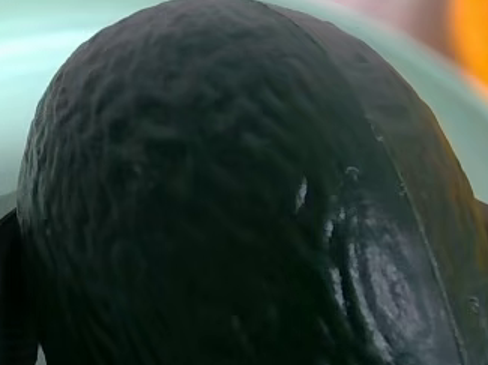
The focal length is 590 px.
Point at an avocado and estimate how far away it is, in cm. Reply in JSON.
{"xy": [259, 268], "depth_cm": 5.7}
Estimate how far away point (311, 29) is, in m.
0.076
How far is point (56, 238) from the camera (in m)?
0.069
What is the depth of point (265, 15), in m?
0.078
